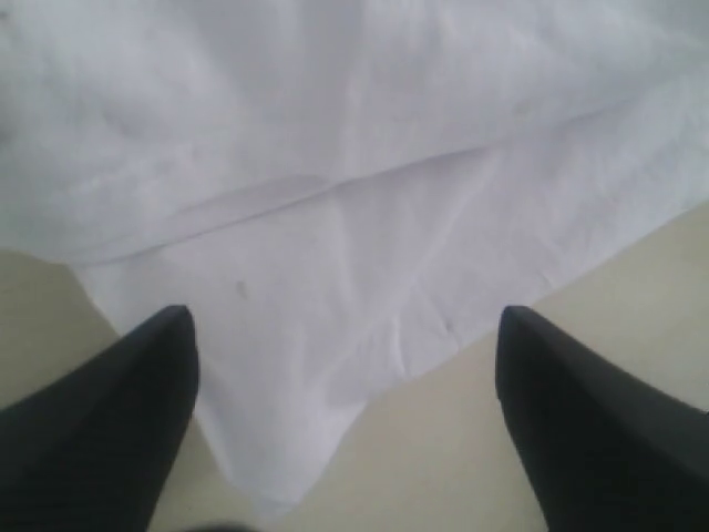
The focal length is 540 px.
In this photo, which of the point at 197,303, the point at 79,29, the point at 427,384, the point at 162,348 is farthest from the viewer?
the point at 427,384

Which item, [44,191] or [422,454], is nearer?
[44,191]

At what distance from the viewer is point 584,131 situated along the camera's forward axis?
221 millimetres

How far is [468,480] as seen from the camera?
0.860 ft

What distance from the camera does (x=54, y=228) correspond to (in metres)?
0.16

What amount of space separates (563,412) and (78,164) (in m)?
0.14

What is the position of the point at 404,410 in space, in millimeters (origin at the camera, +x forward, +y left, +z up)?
(233, -22, -72)

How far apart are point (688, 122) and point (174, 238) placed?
0.724ft

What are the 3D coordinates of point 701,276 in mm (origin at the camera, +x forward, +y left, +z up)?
(283, -179, -18)

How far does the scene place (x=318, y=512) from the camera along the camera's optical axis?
0.23 meters

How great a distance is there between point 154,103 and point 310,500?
0.17 metres

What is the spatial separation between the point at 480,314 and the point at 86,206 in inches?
6.09

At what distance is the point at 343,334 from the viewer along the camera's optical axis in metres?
0.21

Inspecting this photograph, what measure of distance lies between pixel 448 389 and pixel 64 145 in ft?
0.57

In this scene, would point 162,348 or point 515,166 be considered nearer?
point 162,348

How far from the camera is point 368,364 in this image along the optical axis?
0.22 meters

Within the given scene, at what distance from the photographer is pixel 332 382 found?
21.4cm

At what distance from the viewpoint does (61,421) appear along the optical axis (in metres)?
0.08

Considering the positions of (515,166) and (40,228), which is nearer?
(40,228)

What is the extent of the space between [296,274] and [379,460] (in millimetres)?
99

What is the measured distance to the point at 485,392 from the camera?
249 millimetres

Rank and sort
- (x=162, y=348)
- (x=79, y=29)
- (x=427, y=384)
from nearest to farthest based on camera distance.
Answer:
(x=162, y=348), (x=79, y=29), (x=427, y=384)

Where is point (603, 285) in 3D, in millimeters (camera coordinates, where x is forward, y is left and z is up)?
(256, -117, -21)
